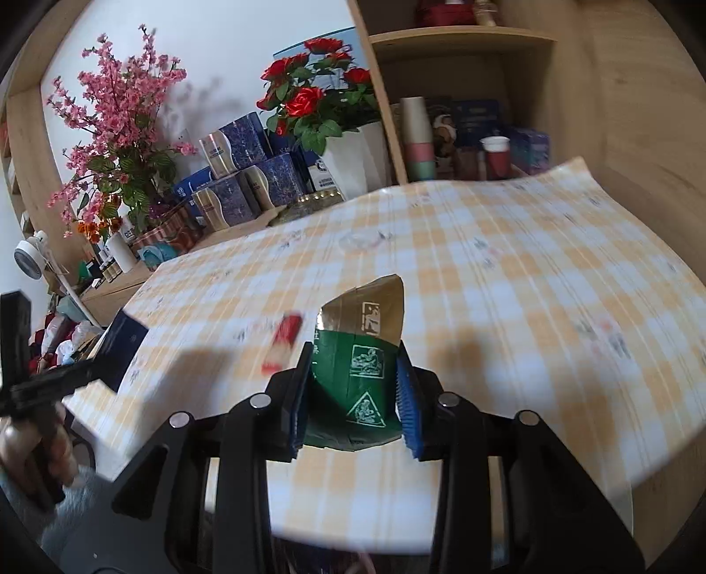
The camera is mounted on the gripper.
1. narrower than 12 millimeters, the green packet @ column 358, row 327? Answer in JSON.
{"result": false}
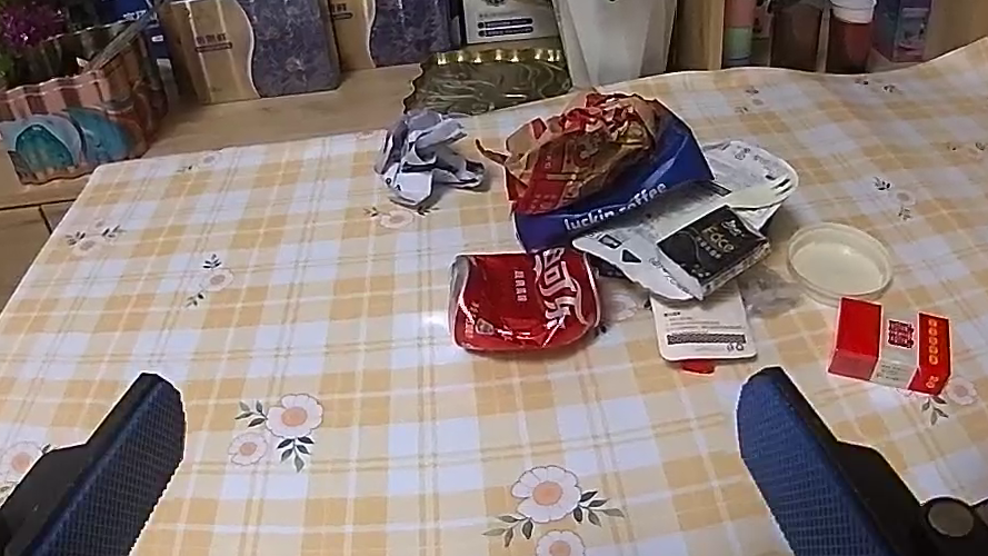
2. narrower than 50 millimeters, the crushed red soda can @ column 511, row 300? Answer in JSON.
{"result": false}
